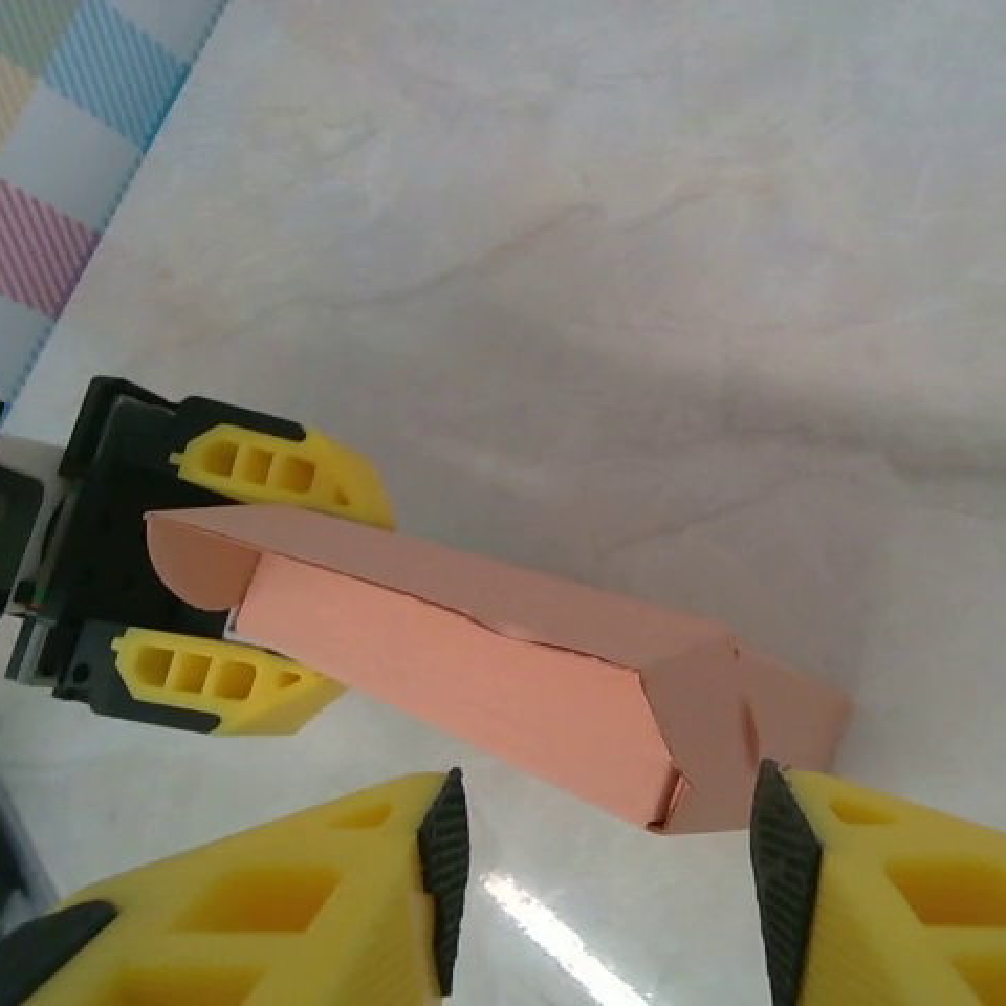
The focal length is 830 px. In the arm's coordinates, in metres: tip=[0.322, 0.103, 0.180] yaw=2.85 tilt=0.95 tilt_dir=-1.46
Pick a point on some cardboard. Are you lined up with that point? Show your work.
Cardboard: pixel (694, 707)
Spot straight below the gripper: (905, 830)
Gap right in the picture ≈ -0.014 m
Gap up in the picture ≈ 0.021 m
Picture right, in the arm's axes = (cos(yaw), sin(yaw)) = (cos(2.85), sin(2.85)) = (-0.958, 0.287)
Picture up, in the arm's axes = (-sin(yaw), cos(yaw)) = (-0.287, -0.958)
Move = gap right × picture right + gap up × picture up = -0.014 × (-0.958, 0.287) + 0.021 × (-0.287, -0.958) = (0.007, -0.024) m
Goal = tip + move = (0.322, 0.103) + (0.007, -0.024) = (0.329, 0.079) m
Length of the move = √(0.007² + (-0.024)²) = 0.025 m
Lined up (within 0.02 m)? 0.025 ≥ 0.02, so no
